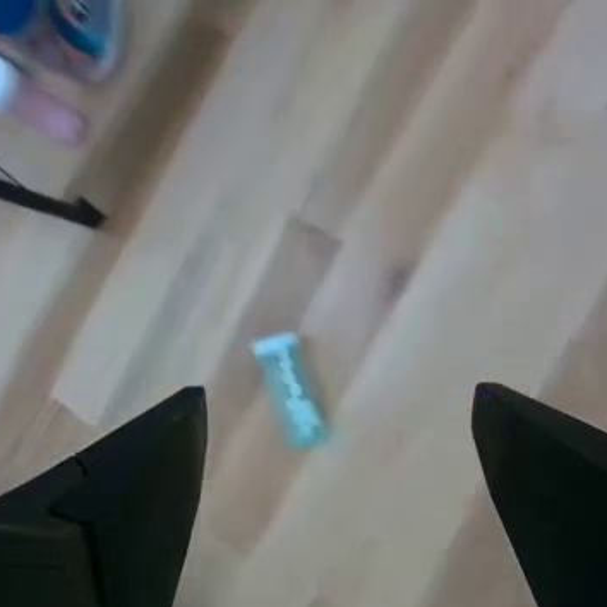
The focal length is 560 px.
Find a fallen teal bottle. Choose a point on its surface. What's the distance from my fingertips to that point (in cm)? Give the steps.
Where the fingertips would meet: pixel (339, 411), depth: about 11.0 cm
Fallen teal bottle: pixel (292, 393), depth: about 31.6 cm
Forward = object depth - fingertip depth = 31.6 - 11.0 = 20.6 cm
Right of the fingertips: about -0.8 cm
Down from the fingertips: about 2.6 cm
Straight-line distance = sqrt(forward^2 + right^2 + down^2) = sqrt(20.6^2 + (-0.8)^2 + 2.6^2) = 20.8 cm
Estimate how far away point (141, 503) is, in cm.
7.2
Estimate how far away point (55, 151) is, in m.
0.339
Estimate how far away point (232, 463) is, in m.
0.336
